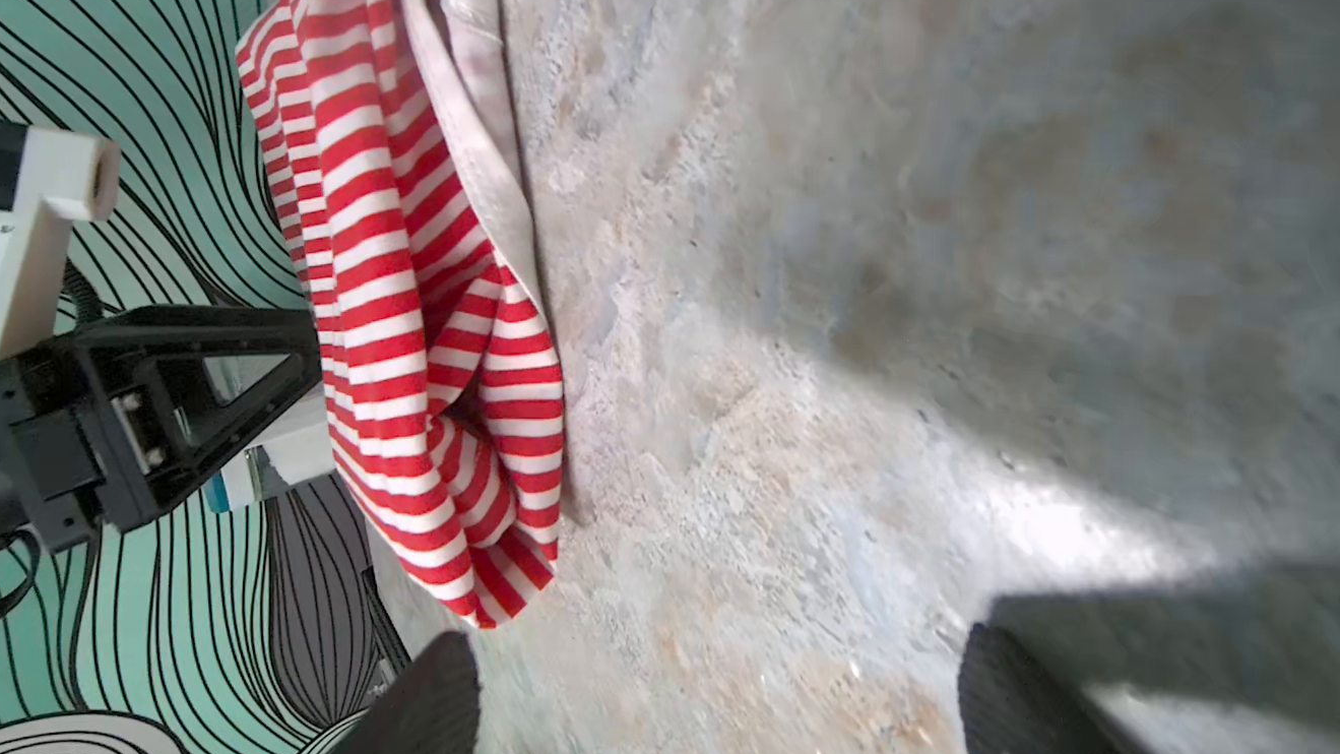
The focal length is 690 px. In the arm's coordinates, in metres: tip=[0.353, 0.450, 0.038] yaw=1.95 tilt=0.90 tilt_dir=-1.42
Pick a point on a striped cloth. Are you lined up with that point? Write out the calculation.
Striped cloth: at (388, 140)
Where the gripper would land if lowered vertically: (852, 567)
Error right in the picture: about -0.122 m
Error up in the picture: about 0.057 m
Picture right, in the arm's axes = (cos(yaw), sin(yaw)) = (cos(1.95), sin(1.95)) = (-0.370, 0.929)
Picture up, in the arm's axes = (-sin(yaw), cos(yaw)) = (-0.929, -0.370)
Move = error right * picture right + error up * picture up = -0.122 * (-0.370, 0.929) + 0.057 * (-0.929, -0.370) = (-0.008, -0.134) m
New position = tip + move = (0.353, 0.450) + (-0.008, -0.134) = (0.345, 0.316) m
Distance to move = sqrt((-0.008)^2 + (-0.134)^2) = 0.134 m
Lined up (within 0.02 m)? 0.134 >= 0.02, so no
